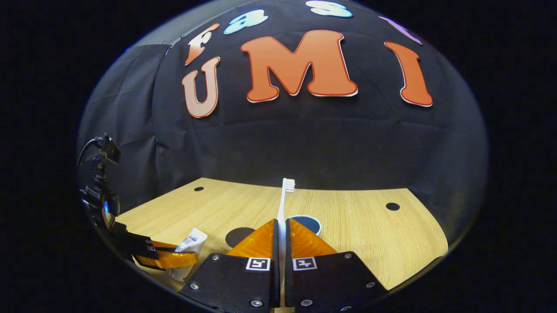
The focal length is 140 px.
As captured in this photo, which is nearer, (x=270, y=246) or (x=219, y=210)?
(x=270, y=246)

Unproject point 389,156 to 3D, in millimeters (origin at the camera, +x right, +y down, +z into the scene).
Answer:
(395, -17, 383)

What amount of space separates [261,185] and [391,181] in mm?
564

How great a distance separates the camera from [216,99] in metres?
0.496

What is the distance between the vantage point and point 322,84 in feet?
1.170

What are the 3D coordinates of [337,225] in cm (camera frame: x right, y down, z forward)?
(15.9, 20.1, 31.9)

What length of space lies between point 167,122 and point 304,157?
0.842 meters

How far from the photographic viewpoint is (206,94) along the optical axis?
19.91 inches

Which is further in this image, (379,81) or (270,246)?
(379,81)

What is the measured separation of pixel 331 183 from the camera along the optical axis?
0.506m

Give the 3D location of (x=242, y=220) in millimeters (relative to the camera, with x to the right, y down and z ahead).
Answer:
(-113, 208, 383)

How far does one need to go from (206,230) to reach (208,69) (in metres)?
0.724

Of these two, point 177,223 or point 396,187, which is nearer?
point 177,223

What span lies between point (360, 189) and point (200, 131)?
0.781 meters

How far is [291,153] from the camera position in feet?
1.651

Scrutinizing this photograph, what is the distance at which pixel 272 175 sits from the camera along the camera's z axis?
0.576 meters

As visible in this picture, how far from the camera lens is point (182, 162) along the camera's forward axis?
69.9 centimetres

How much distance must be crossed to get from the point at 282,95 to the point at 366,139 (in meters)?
0.321

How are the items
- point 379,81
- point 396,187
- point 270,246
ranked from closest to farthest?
point 270,246 → point 379,81 → point 396,187

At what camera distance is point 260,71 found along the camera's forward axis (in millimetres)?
393

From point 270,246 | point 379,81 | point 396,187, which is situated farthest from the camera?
point 396,187

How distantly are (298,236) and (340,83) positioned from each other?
448 mm

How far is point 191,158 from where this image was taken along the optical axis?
705 mm
